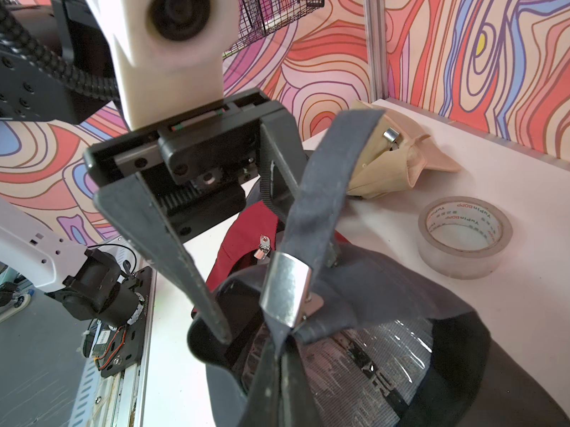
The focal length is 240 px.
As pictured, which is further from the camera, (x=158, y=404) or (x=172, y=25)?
(x=158, y=404)

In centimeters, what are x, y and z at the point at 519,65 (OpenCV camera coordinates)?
(38.3, -22.5, 39.2)

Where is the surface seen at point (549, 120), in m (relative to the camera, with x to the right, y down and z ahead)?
(0.427, -0.139, 0.388)

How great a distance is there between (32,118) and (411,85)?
0.71 meters

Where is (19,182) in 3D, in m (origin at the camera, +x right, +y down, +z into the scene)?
(-0.626, -0.069, 0.557)

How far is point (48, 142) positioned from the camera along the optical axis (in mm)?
534

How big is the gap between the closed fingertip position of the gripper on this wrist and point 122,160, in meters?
0.11

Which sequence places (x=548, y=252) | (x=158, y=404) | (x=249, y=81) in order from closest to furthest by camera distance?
(x=548, y=252)
(x=158, y=404)
(x=249, y=81)

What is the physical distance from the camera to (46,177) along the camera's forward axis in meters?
0.57

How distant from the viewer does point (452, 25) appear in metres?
0.46

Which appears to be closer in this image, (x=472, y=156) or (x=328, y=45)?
(x=472, y=156)

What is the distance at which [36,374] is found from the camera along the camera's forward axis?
448mm

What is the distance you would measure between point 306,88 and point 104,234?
692 millimetres

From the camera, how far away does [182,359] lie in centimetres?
37.2

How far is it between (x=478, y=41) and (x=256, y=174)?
521 mm

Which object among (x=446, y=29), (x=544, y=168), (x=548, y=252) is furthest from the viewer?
(x=446, y=29)

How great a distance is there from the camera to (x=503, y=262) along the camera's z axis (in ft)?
1.03

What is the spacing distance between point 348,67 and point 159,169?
684mm

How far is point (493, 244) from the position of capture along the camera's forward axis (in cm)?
28.8

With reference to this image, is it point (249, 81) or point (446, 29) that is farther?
point (249, 81)

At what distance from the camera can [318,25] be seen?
585mm

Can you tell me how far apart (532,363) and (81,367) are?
651 millimetres

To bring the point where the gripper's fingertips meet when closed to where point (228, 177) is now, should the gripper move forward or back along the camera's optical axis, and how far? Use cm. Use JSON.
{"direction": "forward", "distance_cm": 6.2}

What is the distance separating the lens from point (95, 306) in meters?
0.39

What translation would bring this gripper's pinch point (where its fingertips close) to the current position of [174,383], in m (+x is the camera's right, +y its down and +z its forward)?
(-0.162, 0.183, 0.256)

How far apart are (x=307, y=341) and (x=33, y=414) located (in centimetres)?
58.8

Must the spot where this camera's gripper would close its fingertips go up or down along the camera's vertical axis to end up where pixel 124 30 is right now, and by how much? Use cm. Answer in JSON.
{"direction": "up", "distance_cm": 10.4}
